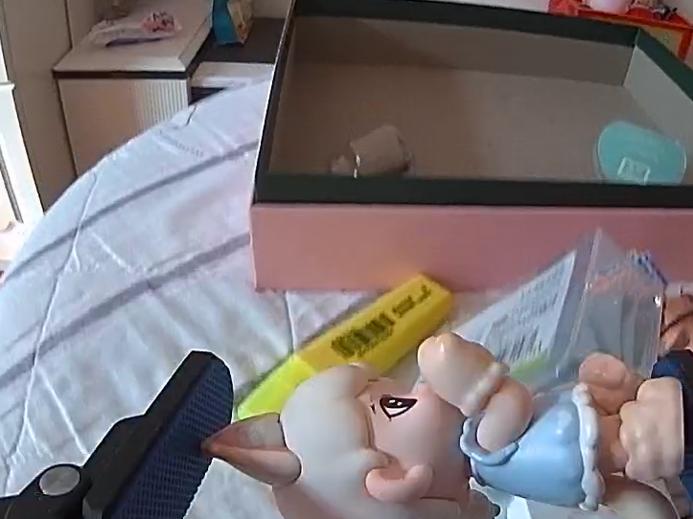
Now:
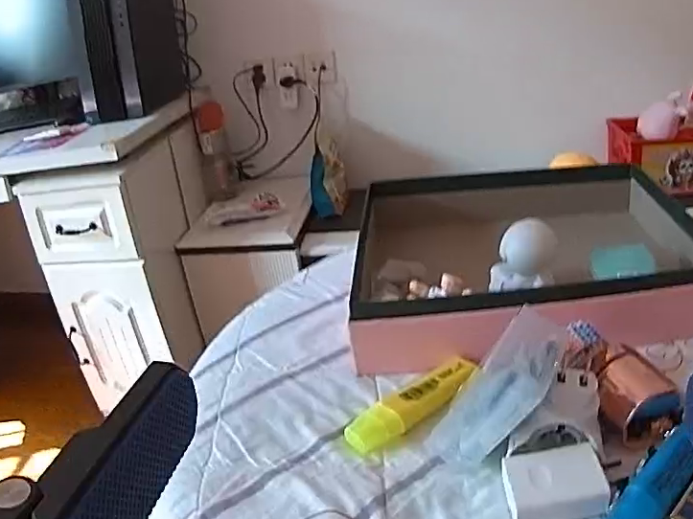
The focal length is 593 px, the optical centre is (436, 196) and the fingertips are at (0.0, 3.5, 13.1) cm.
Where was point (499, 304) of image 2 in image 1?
[481, 201]
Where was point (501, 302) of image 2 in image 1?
[483, 197]
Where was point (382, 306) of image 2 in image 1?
[305, 184]
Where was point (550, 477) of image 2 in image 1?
out of view
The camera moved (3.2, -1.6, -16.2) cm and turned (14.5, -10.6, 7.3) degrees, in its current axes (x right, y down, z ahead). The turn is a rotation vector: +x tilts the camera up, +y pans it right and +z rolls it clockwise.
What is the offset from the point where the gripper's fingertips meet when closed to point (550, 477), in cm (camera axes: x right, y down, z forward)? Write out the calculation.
In image 1: out of view, so can't triangulate
Depth ≈ 27.5 cm
Right of the camera ≈ 5.9 cm
Down from the camera ≈ 14.4 cm
From the fingertips = (right, down, depth) - fingertips = (5.9, 14.4, 27.5) - (0.0, 3.5, 13.1) = (5.9, 10.9, 14.4) cm
If I closed now, would that point be between the fingertips? no
